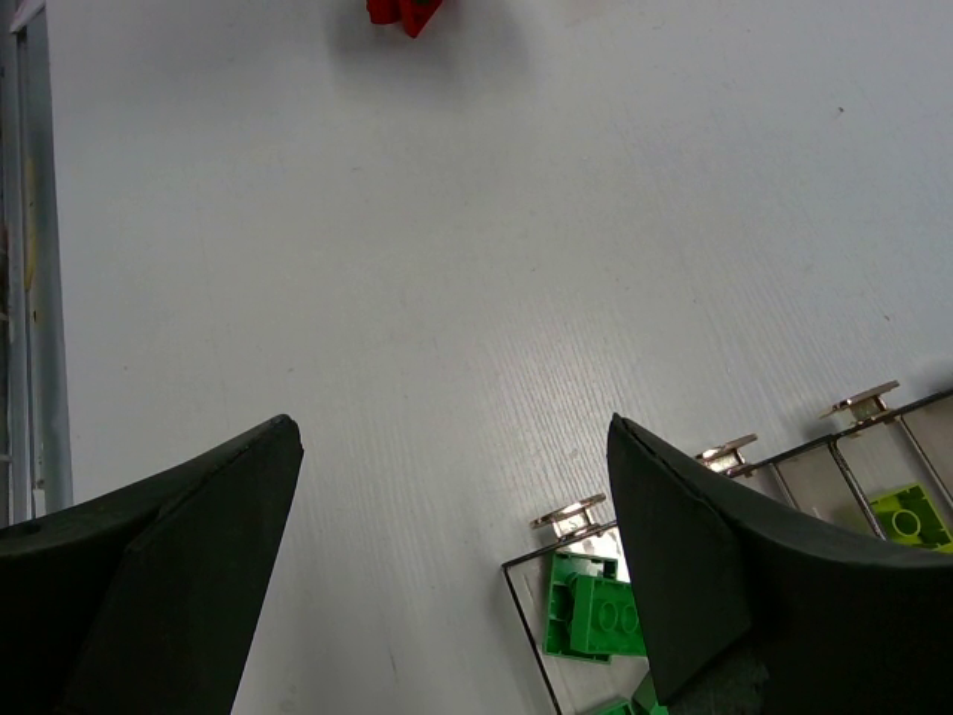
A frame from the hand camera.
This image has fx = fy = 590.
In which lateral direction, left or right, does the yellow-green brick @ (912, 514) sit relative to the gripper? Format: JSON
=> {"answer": "right"}
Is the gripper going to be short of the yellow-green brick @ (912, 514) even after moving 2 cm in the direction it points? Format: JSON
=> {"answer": true}
